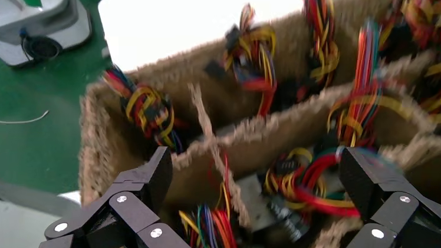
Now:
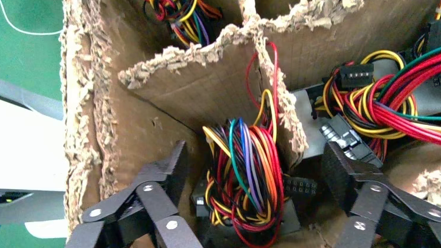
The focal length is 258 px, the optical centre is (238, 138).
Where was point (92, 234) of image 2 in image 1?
on the gripper
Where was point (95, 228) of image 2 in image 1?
on the gripper
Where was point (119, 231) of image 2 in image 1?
on the gripper
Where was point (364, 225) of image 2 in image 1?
on the gripper
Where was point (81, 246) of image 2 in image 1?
on the gripper
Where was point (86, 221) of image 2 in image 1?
on the gripper
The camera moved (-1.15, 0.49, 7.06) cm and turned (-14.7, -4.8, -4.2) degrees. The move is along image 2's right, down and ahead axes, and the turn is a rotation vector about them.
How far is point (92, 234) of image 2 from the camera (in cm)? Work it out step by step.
Match in image 1: it moves with the camera, so can't triangulate
Depth ≈ 8.3 cm
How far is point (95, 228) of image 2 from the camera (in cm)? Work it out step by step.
Match in image 1: it moves with the camera, so can't triangulate
Depth ≈ 8.5 cm
